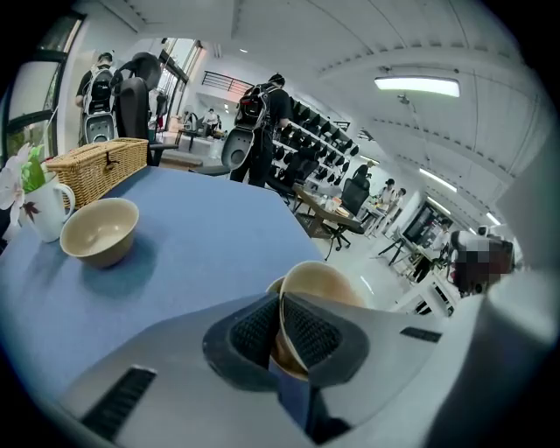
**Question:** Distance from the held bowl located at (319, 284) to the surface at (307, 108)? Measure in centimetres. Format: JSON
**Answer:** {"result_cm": 276.3}

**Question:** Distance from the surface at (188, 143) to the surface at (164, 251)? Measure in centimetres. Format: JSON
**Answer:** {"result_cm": 377.2}

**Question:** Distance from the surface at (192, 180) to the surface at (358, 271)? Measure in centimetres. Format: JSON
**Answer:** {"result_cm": 219.7}

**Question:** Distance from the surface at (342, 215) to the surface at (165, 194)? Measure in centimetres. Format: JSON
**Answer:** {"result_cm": 123.0}

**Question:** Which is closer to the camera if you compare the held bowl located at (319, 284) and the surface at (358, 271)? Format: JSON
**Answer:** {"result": "held bowl located at (319, 284)"}

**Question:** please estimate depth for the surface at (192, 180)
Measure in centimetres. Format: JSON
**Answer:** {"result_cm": 36.6}

